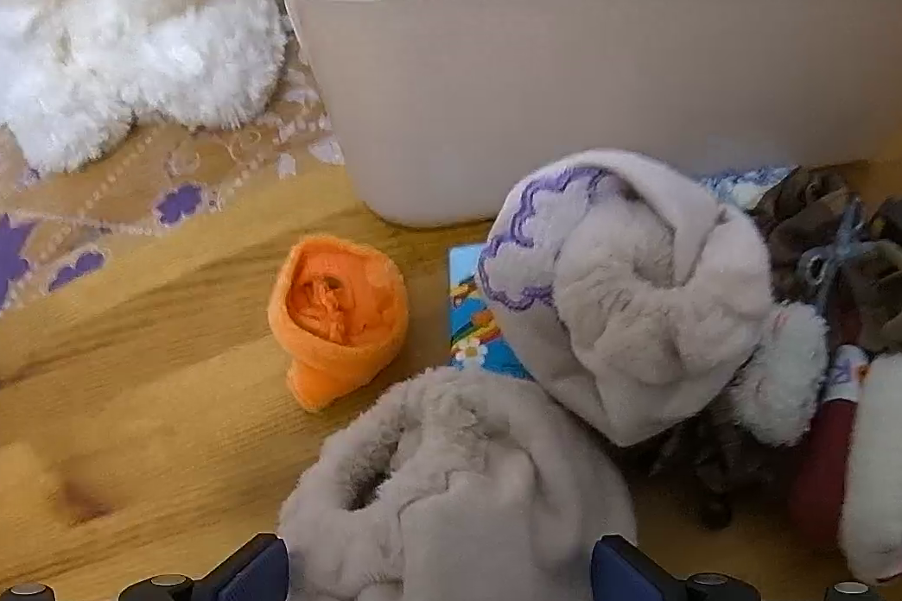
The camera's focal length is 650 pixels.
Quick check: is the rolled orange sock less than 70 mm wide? yes
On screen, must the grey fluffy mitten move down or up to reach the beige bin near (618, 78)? up
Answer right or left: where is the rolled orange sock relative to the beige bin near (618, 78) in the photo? left
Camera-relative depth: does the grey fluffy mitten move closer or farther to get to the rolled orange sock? farther
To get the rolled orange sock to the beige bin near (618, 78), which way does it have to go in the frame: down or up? up
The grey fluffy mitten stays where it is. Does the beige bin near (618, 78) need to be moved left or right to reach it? left
